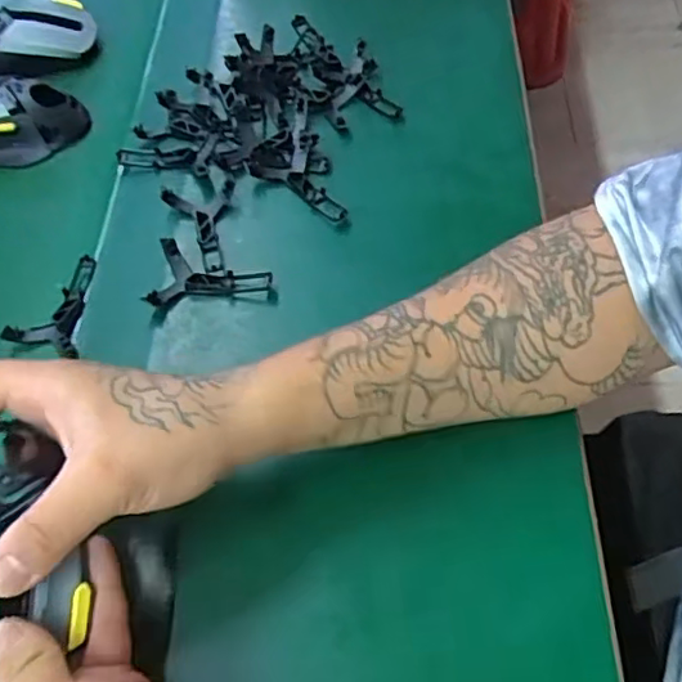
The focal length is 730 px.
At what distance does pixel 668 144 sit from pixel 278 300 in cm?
138.8

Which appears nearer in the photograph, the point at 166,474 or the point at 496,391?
the point at 166,474

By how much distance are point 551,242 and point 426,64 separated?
0.26m

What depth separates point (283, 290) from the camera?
474 millimetres

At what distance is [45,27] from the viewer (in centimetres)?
59.0

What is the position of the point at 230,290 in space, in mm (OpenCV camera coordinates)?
(-70, -32, 461)

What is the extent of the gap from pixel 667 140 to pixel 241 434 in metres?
1.53

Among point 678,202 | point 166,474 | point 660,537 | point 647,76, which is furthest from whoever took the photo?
point 647,76

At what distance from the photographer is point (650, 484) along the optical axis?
1.727ft

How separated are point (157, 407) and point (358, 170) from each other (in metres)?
0.27

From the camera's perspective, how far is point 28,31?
58.5cm

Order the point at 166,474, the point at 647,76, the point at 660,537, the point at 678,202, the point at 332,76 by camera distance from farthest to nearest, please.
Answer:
the point at 647,76 → the point at 332,76 → the point at 660,537 → the point at 678,202 → the point at 166,474

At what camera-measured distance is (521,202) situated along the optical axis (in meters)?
0.50

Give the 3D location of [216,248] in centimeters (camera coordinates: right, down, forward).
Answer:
(-8.2, -6.0, 47.9)

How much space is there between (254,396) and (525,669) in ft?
0.61

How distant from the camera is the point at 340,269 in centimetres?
48.4

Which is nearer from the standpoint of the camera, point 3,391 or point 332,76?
point 3,391

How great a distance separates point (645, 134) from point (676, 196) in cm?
135.4

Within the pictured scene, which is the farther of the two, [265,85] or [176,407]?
[265,85]

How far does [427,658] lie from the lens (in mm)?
341

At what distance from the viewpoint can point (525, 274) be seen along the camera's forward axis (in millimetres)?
372

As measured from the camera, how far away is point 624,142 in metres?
1.55

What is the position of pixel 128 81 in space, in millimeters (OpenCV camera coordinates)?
(-180, -219, 620)
